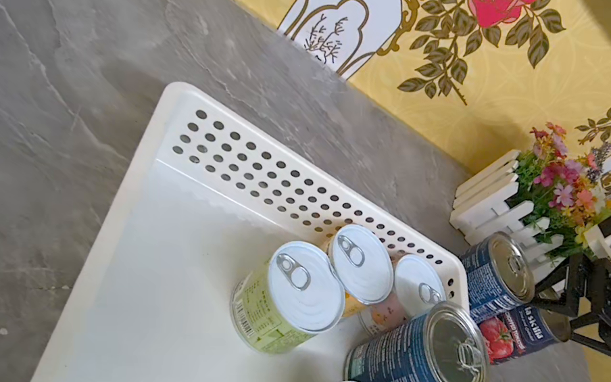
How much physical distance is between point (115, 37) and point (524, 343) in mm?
536

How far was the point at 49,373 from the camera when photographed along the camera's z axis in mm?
232

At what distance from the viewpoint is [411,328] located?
371mm

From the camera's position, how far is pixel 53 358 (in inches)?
9.31

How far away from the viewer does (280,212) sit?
0.46 meters

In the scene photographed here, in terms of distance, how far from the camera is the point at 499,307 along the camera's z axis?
0.48 meters

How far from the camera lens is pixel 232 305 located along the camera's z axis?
394 mm

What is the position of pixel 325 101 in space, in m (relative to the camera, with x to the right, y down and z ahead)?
(0.034, -0.109, 0.629)

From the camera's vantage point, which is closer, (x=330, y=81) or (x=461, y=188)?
(x=330, y=81)

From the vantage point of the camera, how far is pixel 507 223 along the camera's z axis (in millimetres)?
630

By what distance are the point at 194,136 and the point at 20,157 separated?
118 millimetres

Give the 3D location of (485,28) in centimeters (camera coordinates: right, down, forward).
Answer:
(25.6, -21.1, 62.8)

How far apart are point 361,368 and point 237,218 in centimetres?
17.6

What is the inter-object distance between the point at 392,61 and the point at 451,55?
8.6cm

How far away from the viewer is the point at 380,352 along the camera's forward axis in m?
0.39

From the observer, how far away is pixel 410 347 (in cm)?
36.1

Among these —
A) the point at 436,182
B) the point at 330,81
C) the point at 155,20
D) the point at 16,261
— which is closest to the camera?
the point at 16,261

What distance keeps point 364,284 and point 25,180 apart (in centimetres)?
26.9

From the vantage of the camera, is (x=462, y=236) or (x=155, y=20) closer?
(x=155, y=20)

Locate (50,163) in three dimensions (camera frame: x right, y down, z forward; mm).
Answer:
(-182, -15, 375)

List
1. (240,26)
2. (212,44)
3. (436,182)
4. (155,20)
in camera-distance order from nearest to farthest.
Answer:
(155,20)
(212,44)
(240,26)
(436,182)

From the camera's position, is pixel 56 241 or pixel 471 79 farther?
pixel 471 79

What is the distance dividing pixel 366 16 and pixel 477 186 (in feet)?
0.91
